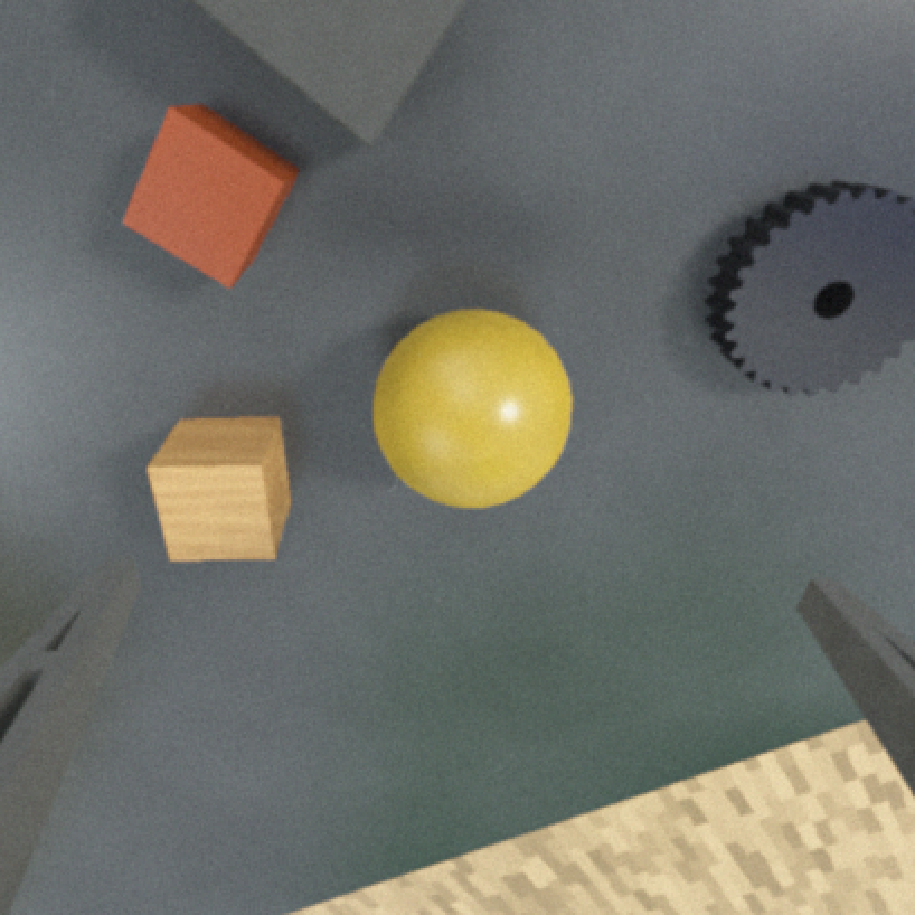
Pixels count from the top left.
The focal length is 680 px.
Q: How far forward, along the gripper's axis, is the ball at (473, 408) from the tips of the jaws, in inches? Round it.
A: 3 inches.
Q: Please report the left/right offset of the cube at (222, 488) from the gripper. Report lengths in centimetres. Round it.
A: 6 centimetres left.
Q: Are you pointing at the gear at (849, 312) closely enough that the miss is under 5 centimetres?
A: Nope.
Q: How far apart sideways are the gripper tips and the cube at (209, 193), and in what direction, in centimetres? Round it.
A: 6 centimetres left.
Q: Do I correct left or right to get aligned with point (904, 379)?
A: Right.
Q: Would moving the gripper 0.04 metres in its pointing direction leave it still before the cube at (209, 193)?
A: Yep.
